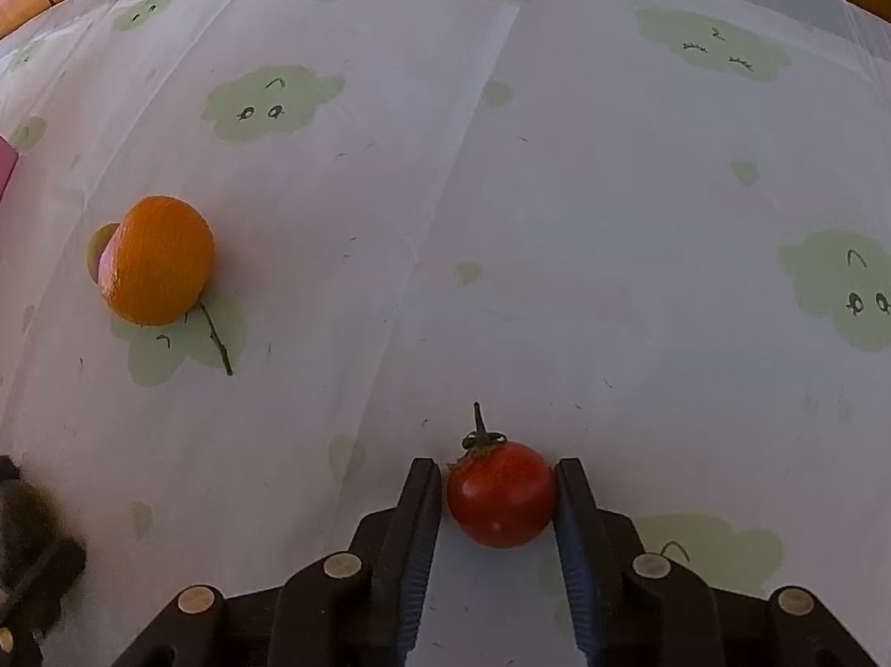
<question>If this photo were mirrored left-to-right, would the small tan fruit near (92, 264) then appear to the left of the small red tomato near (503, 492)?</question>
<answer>no</answer>
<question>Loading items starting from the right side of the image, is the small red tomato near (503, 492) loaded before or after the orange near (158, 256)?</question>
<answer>before</answer>
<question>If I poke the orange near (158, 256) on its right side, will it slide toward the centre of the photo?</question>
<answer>no</answer>
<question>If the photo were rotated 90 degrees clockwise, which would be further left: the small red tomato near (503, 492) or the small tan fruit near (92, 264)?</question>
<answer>the small red tomato</answer>
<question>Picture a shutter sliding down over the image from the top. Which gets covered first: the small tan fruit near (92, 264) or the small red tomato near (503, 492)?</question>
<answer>the small tan fruit</answer>
